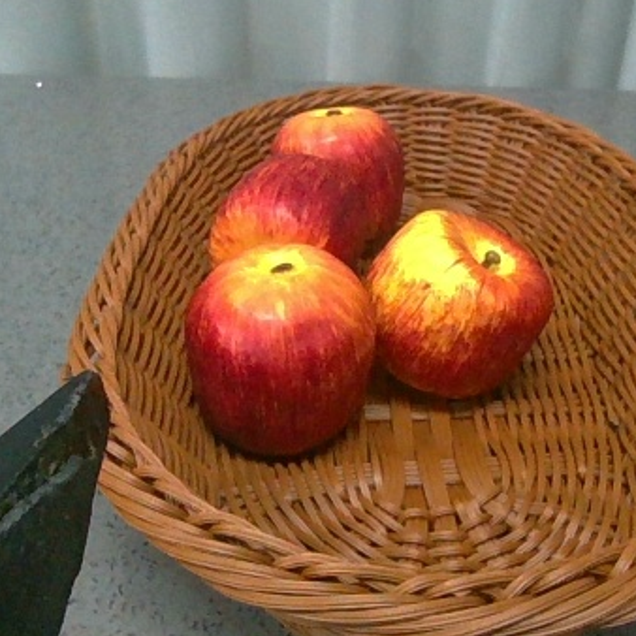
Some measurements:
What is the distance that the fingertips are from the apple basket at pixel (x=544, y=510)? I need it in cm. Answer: 17.1 centimetres
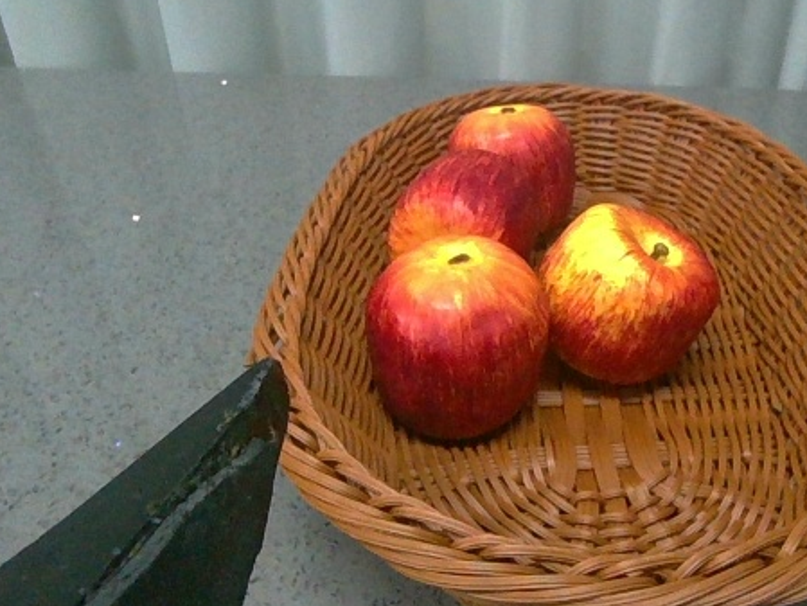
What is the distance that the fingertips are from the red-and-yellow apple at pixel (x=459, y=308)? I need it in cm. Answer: 13.9 centimetres
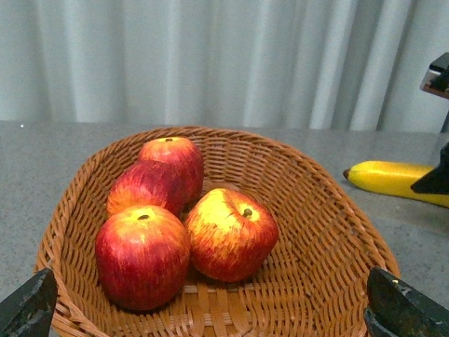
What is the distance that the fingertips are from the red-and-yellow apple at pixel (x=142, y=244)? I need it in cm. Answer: 13.8 centimetres
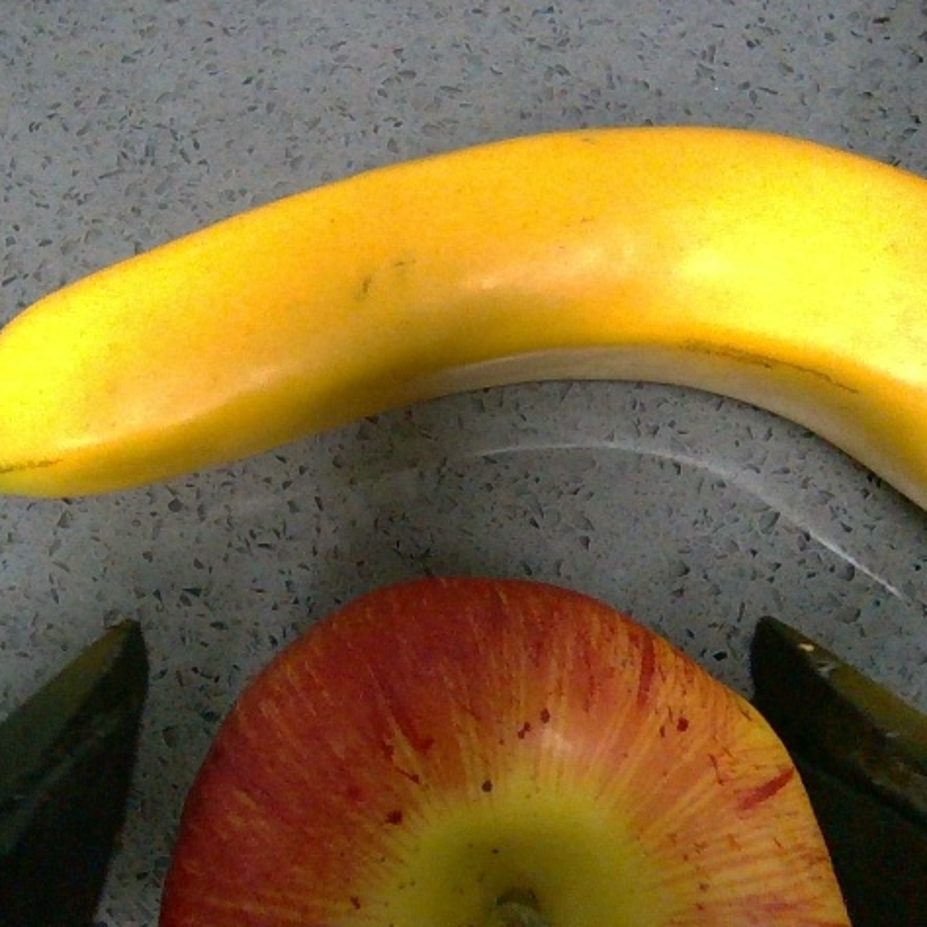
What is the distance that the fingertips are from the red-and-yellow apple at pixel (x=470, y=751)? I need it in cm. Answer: 3.3 centimetres
